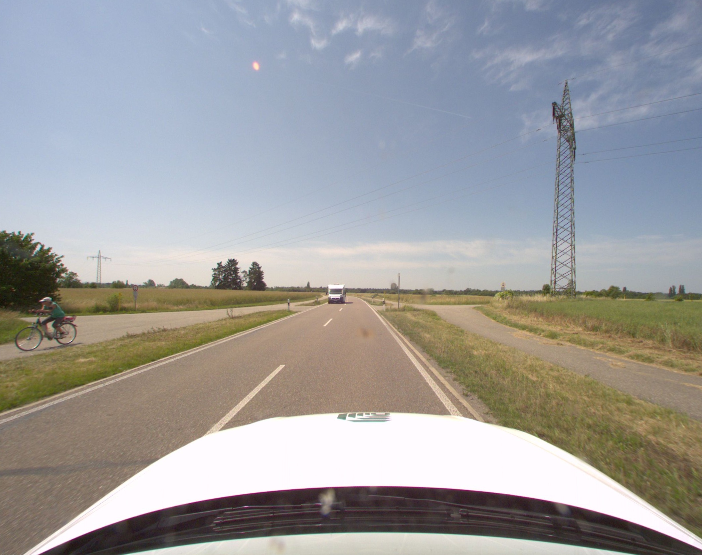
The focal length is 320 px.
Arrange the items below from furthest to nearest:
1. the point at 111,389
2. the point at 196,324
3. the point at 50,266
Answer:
the point at 50,266
the point at 196,324
the point at 111,389

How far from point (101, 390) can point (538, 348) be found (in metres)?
10.2

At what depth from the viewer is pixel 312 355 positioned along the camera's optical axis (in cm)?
781

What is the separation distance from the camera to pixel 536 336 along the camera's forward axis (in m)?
12.0

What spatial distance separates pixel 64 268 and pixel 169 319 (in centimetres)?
1674

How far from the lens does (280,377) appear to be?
5777 millimetres

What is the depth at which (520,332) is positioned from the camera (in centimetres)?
1304

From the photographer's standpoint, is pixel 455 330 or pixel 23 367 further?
pixel 455 330

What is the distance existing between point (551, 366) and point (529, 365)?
0.39 m

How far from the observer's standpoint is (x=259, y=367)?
6.55m

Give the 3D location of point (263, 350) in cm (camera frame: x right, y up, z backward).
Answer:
(-231, -192, -860)

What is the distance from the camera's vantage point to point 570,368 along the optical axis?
6.31m

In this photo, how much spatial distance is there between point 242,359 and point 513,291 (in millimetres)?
34418

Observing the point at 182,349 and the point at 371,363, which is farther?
the point at 182,349

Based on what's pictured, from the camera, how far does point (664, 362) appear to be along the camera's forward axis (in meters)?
7.08

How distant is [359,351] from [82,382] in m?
5.55

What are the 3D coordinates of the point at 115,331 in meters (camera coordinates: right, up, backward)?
(-10.53, -2.41, -14.73)

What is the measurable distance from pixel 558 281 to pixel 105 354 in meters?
46.9

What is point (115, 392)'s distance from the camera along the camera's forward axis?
5121mm

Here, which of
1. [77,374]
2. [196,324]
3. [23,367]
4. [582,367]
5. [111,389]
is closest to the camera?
[111,389]

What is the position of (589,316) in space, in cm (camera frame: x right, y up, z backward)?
(1026, -168, -1353)

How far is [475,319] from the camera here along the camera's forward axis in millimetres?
18906
